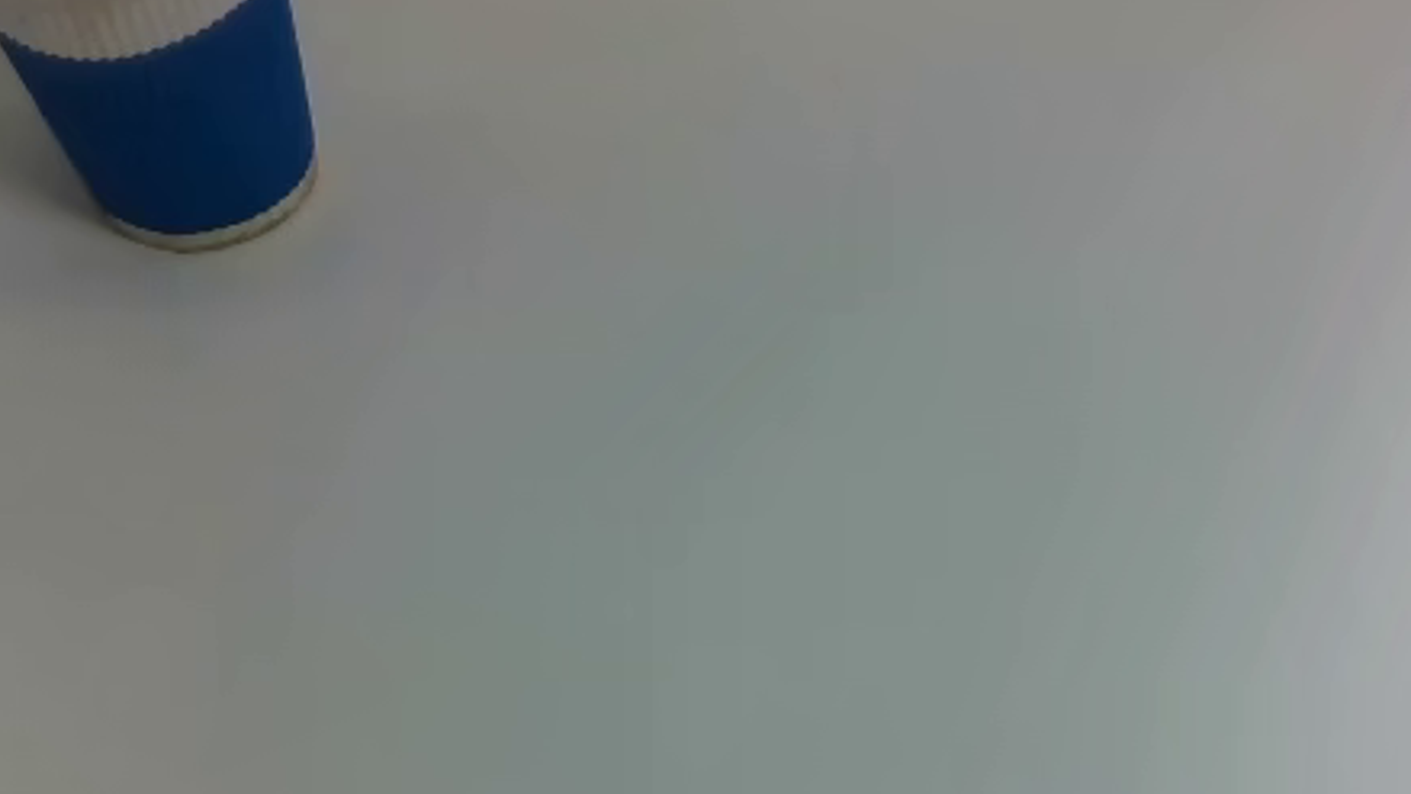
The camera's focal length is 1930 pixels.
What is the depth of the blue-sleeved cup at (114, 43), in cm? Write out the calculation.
Real span ≈ 6.2 cm
Opposite edges: (13, 62), (292, 12)
Span in pixels = sqrt((292 - 13)^2 + (62 - 12)^2) = 283 px
Distance = focal length * real span / span in pixels = 1930 * 6.2 / 283 = 42.3 cm
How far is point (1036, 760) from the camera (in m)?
0.40
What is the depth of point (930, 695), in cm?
40.6
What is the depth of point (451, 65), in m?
0.53
